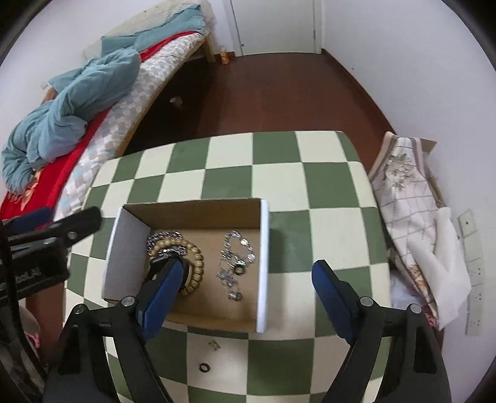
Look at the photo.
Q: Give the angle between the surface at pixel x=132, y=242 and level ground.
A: ~89°
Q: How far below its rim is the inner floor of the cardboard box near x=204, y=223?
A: ~71 mm
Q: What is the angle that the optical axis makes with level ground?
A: ~60°
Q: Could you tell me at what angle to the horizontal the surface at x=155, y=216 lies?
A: ~85°
